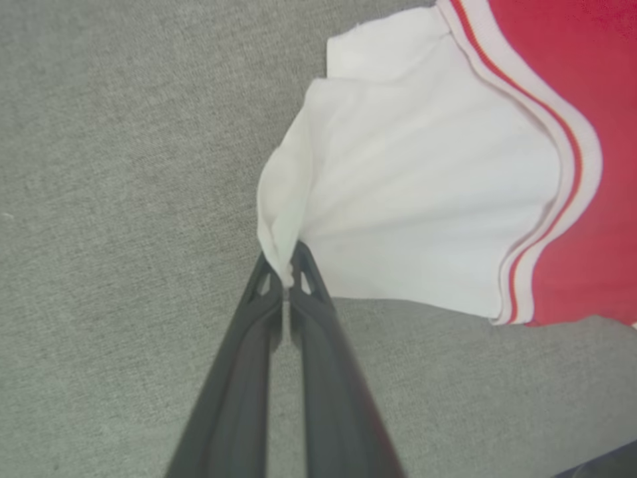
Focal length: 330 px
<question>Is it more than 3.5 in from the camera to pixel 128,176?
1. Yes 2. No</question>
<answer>1.</answer>
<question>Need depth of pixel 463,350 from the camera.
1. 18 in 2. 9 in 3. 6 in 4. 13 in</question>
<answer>3.</answer>
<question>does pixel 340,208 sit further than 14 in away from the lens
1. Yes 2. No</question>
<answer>2.</answer>
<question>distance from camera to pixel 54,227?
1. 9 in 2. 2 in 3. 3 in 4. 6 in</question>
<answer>4.</answer>
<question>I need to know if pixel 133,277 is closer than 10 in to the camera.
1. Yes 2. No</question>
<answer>1.</answer>
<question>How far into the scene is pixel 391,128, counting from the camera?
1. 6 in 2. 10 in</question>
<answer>1.</answer>
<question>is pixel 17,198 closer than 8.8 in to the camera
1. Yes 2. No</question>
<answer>1.</answer>
